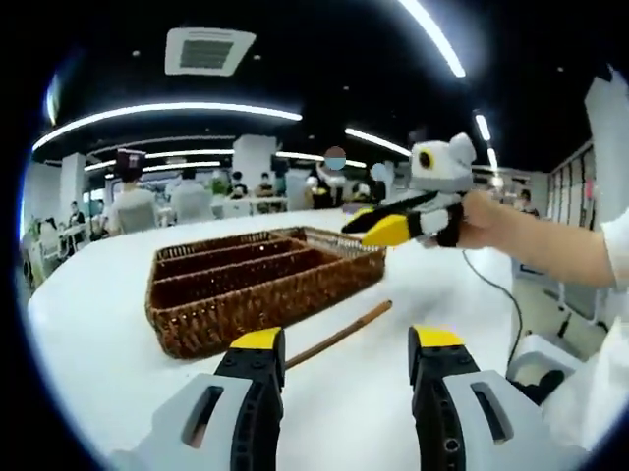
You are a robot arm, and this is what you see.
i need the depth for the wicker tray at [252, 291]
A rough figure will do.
18 cm
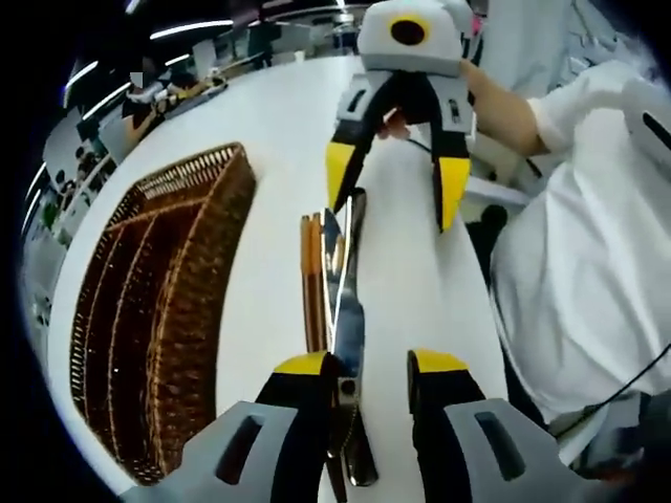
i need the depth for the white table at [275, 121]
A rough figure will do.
34 cm
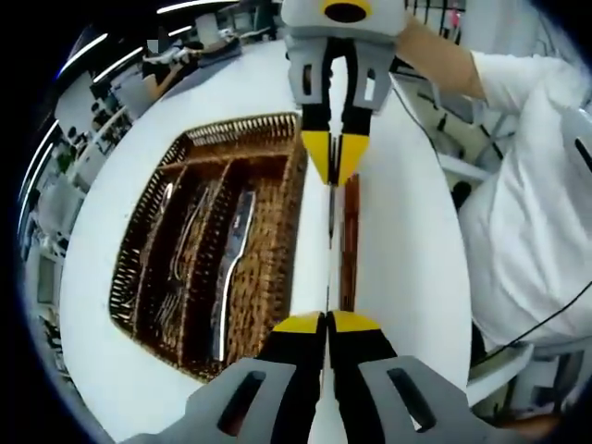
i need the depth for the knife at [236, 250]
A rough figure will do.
21 cm
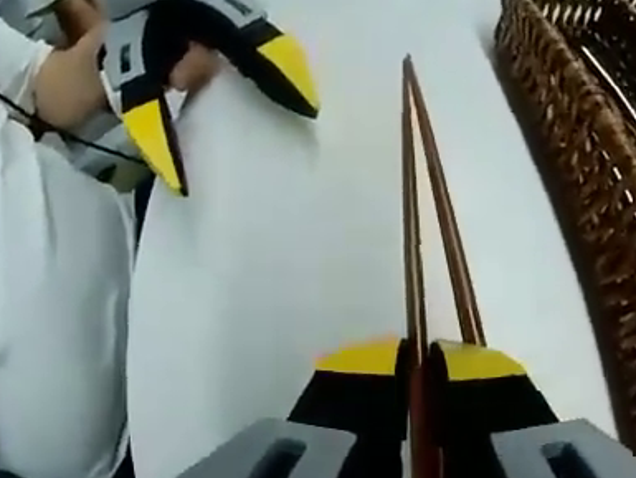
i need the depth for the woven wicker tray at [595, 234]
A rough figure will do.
11 cm
